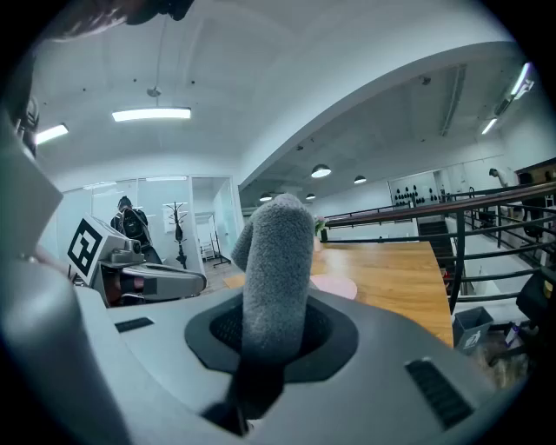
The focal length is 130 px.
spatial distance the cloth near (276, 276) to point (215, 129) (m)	3.77
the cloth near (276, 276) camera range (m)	0.06
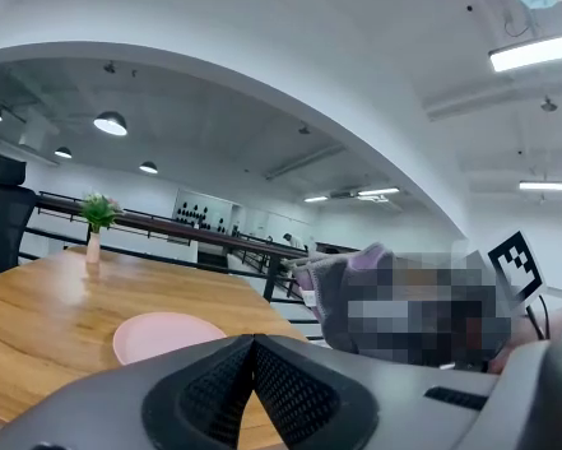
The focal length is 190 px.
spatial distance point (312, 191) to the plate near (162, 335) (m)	6.17
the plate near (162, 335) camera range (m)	0.36
